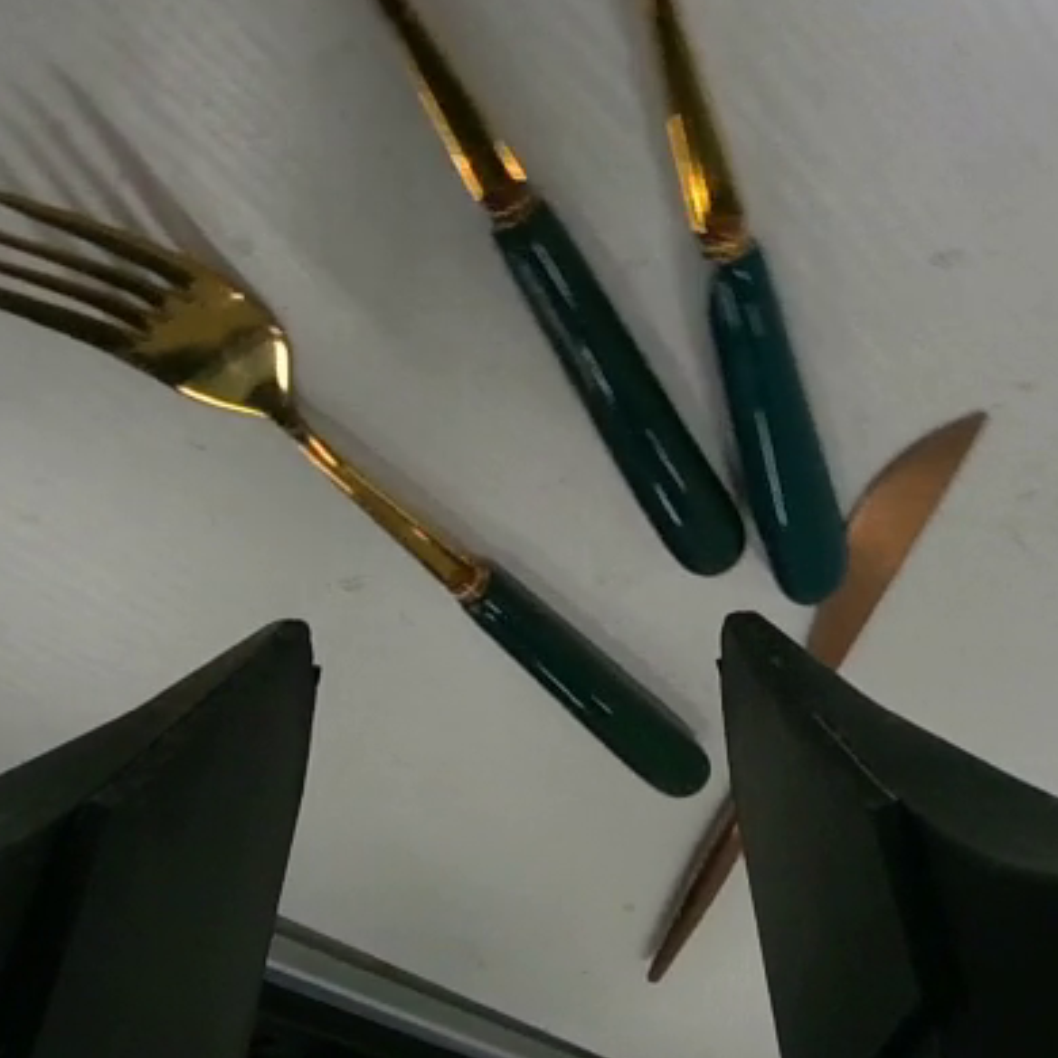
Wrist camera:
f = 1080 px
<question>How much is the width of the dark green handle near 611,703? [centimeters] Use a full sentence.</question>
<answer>Width-wise, the dark green handle near 611,703 comes in at 1.4 cm.</answer>
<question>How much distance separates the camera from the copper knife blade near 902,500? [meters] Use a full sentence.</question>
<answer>The estimated depth of the copper knife blade near 902,500 from the camera is 0.208 m.</answer>
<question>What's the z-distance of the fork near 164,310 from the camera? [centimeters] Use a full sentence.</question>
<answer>The distance between the lens and the fork near 164,310 is 17.3 cm.</answer>
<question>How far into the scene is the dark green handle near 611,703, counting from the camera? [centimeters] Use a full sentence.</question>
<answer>The distance between the lens and the dark green handle near 611,703 is 23.6 cm.</answer>
